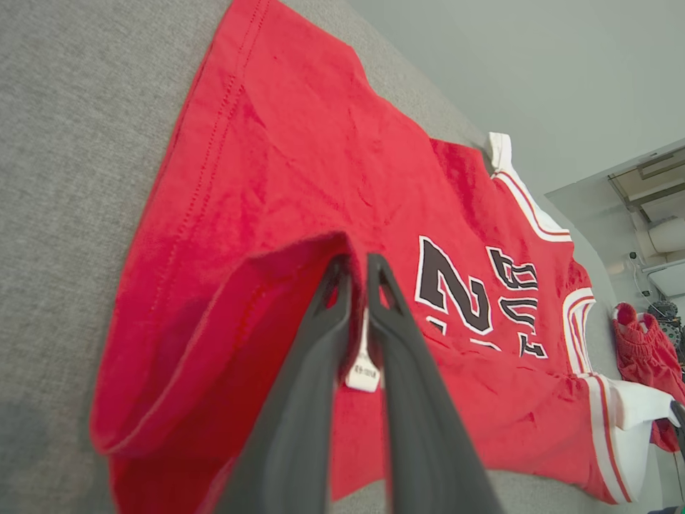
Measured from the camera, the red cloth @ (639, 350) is 0.408 m away.
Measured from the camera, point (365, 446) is 0.147 m away.
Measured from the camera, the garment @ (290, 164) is 0.159 m away.
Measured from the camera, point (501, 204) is 0.271 m away.
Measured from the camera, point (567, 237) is 0.371 m away.
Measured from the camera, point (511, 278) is 0.266 m away.
